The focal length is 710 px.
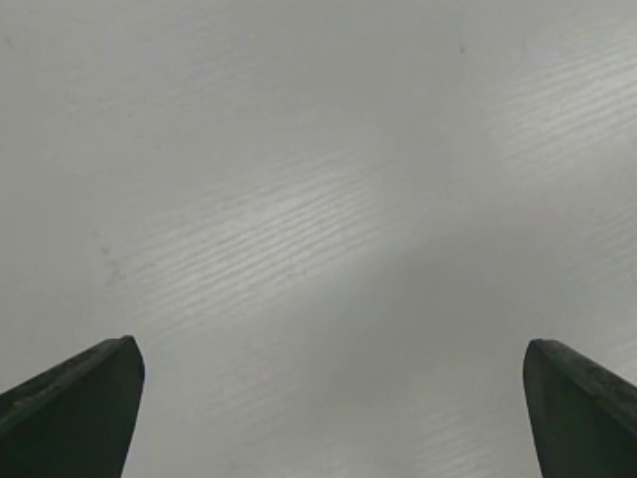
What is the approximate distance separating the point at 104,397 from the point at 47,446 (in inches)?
0.91

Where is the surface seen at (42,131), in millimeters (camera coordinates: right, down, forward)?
(-126, -49, 331)

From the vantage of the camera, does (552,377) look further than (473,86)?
No

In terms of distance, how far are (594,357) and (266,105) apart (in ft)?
0.616

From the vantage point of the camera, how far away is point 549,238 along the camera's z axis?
1.031 feet

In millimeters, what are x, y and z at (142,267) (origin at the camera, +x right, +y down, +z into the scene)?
(-80, 12, 327)

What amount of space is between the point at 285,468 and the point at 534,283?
142 millimetres

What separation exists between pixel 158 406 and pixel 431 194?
0.158 m

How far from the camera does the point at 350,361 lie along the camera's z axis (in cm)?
31.9

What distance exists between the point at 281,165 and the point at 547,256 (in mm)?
127

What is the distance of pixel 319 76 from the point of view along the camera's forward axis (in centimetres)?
32.3

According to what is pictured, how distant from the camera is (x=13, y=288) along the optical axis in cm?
33.1

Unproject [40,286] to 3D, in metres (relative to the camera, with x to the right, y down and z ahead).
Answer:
(-0.127, 0.022, 0.330)

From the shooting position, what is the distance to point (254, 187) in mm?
324

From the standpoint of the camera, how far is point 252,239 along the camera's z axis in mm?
323

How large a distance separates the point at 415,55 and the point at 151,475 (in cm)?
22.7

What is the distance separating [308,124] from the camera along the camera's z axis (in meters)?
0.323

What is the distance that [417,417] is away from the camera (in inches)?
12.47

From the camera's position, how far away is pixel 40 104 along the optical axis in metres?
0.331

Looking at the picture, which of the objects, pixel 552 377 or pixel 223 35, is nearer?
pixel 552 377
